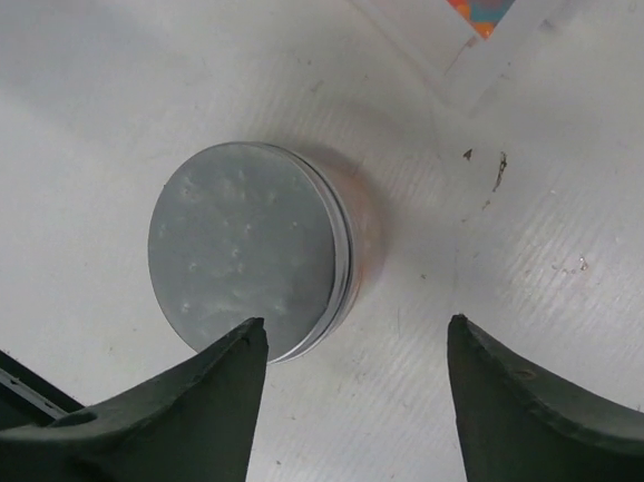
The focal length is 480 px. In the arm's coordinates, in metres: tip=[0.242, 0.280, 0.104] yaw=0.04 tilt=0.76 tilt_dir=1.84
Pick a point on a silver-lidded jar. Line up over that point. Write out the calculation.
Silver-lidded jar: pixel (266, 248)
Spot straight below the gripper: (398, 280)
Gap right in the picture ≈ -0.037 m
Gap up in the picture ≈ 0.022 m
Picture right, in the arm's axes = (cos(yaw), sin(yaw)) = (cos(0.04), sin(0.04)) = (0.999, 0.040)
Picture up, in the arm's axes = (-sin(yaw), cos(yaw)) = (-0.040, 0.999)
Move = gap right · picture right + gap up · picture up = -0.037 · (0.999, 0.040) + 0.022 · (-0.040, 0.999) = (-0.038, 0.020) m
New position = tip + move = (0.242, 0.280) + (-0.038, 0.020) = (0.204, 0.300) m
Distance to move = √((-0.038)² + 0.020²) = 0.043 m
Lined up already (within 0.02 m)? 0.043 ≥ 0.02, so no
